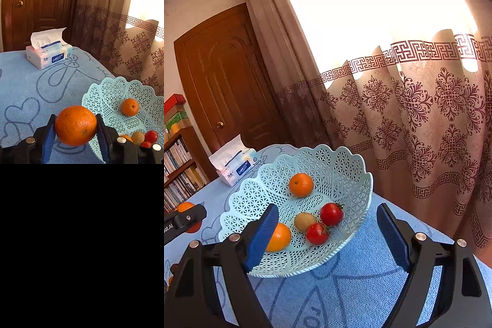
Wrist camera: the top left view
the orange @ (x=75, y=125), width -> approximately 3.6 cm
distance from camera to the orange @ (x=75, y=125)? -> approximately 9.3 cm
